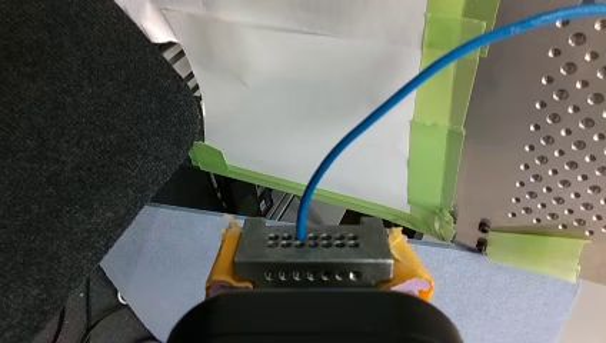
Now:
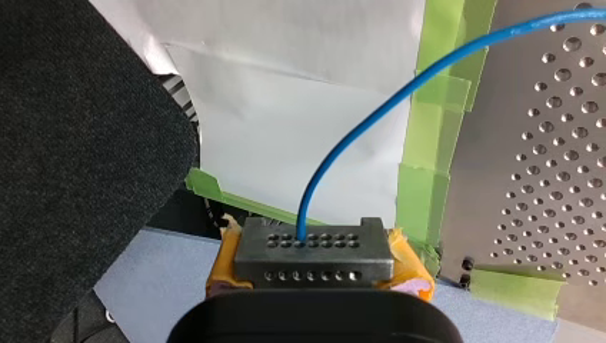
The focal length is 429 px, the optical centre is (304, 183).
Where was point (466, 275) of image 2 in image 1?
[483, 238]
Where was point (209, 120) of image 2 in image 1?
[211, 90]
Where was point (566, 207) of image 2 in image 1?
[590, 158]
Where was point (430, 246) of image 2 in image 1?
[445, 209]
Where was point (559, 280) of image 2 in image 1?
[582, 239]
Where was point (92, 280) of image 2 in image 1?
[98, 255]
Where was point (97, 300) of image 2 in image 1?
[109, 282]
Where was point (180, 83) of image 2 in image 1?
[180, 53]
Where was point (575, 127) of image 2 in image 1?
[599, 67]
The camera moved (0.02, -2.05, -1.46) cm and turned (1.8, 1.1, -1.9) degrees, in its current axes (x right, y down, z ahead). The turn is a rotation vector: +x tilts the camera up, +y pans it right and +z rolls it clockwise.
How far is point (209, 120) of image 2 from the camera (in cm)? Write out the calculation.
Match in image 1: (211, 90)
Lens distortion: small
With the camera's turn undone = (211, 90) rotated by (-1.8, -1.1, 1.9) degrees = (206, 100)
Parallax in y = 100 - 120 = -20 px
Pixels from centre = 100 - 183 = -83 px
Depth = (focal length × move down - pixels from centre × move ahead) / parallax = (429 × (-2.05) - (-83) × (-1.46)) / (-20) = (-879.45 - 121.18) / (-20) = -1000.63 / (-20) = 50.0 cm
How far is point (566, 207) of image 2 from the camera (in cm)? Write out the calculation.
Match in image 1: (590, 158)
Lens distortion: small
With the camera's turn undone = (590, 158) rotated by (-1.8, -1.1, 1.9) degrees = (578, 181)
Parallax in y = 181 - 207 = -26 px
Pixels from centre = 181 - 183 = -2 px
Depth = (focal length × move down - pixels from centre × move ahead) / parallax = (429 × (-2.05) - (-2) × (-1.46)) / (-26) = (-879.45 - 2.92) / (-26) = -882.37 / (-26) = 33.9 cm
